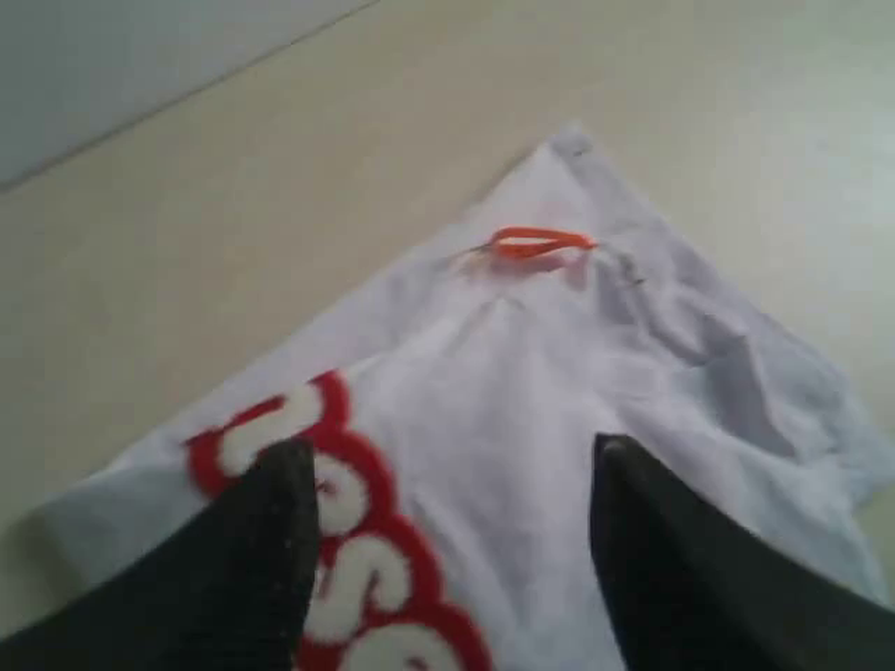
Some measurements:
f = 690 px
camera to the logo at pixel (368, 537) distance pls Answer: about 29.4 centimeters
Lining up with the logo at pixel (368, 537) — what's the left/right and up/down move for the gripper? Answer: 3.4 centimeters left, then 12.4 centimeters down
